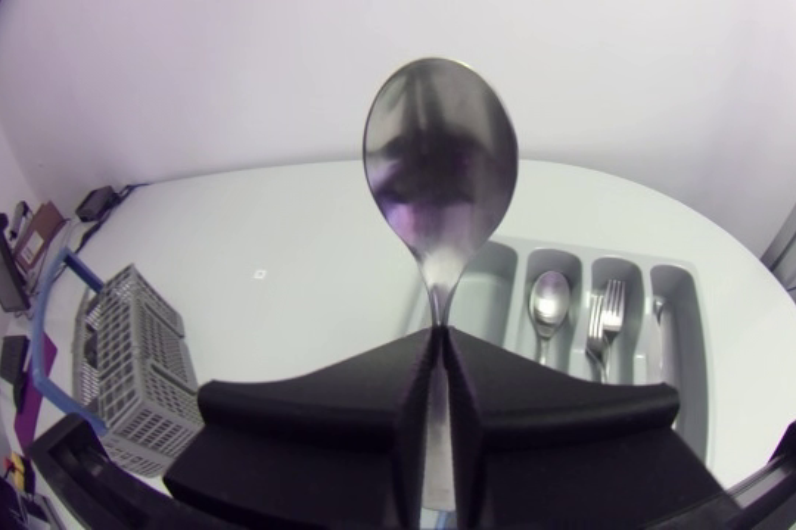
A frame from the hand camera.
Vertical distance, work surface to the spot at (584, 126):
6 cm
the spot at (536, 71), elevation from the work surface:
15 cm
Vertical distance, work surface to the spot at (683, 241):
0 cm
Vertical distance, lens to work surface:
31 cm
